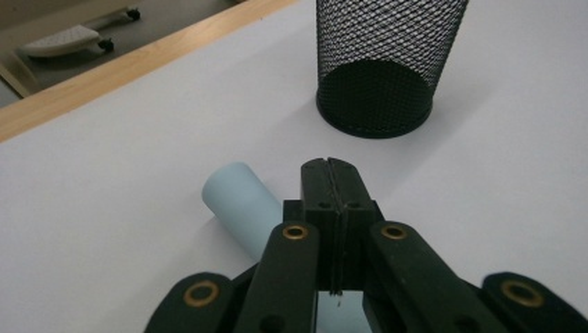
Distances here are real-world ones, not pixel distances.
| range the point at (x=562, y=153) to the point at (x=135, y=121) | 28.5 centimetres |
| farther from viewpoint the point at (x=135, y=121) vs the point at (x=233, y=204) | the point at (x=135, y=121) |
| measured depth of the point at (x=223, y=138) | 20.8 centimetres |
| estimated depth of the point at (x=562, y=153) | 17.5 centimetres |
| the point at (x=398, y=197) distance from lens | 16.6 centimetres |
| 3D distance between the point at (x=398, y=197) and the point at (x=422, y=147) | 4.2 centimetres |
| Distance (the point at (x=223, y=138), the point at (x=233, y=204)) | 7.6 centimetres |
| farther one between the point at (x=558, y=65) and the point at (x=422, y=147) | the point at (x=558, y=65) |
